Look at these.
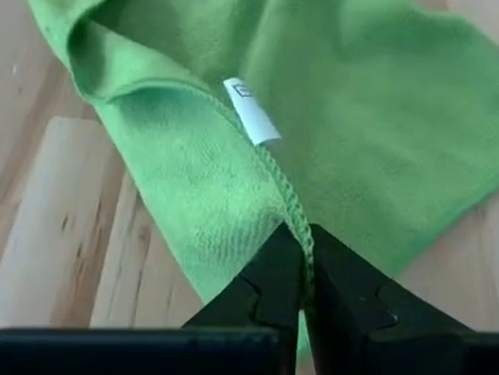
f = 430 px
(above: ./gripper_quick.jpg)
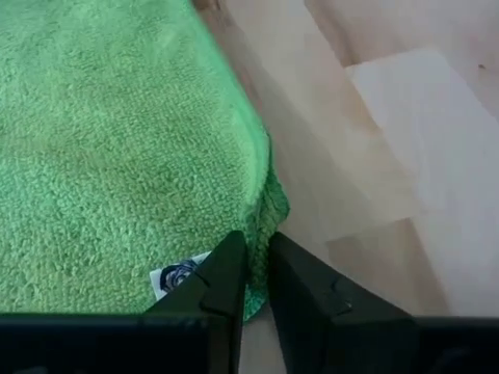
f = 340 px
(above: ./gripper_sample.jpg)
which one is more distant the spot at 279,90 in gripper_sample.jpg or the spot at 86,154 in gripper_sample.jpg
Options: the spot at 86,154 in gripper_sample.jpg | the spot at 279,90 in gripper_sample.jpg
the spot at 279,90 in gripper_sample.jpg
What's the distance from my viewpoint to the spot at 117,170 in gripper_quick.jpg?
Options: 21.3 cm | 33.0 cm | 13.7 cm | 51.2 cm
21.3 cm
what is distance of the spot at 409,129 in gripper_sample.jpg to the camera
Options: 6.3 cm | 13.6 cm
13.6 cm
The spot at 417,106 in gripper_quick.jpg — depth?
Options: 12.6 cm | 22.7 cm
22.7 cm
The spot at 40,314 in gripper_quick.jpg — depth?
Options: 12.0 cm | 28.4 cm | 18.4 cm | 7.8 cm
18.4 cm
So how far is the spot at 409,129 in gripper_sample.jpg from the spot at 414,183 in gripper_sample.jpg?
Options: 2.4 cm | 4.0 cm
2.4 cm
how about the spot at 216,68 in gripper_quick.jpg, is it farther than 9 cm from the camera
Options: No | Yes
Yes
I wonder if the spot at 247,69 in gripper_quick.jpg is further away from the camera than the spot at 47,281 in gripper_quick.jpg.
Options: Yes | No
Yes
